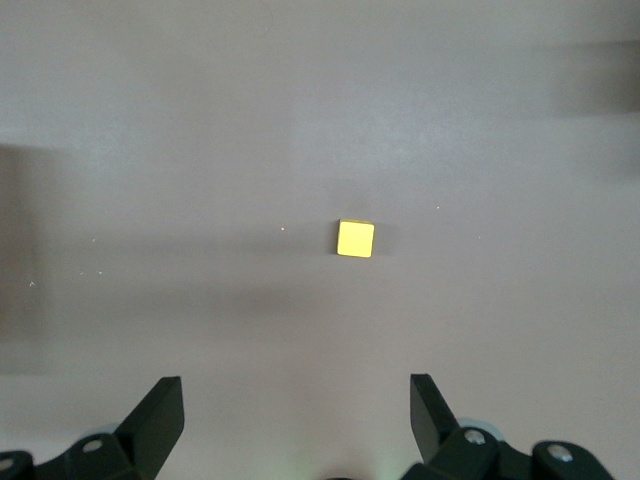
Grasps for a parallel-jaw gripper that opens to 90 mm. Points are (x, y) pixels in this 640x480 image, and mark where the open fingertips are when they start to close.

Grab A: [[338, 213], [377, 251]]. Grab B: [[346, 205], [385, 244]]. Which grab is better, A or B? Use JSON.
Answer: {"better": "A", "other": "slips"}

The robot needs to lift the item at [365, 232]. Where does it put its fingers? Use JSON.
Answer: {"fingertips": [[332, 234], [377, 238]]}

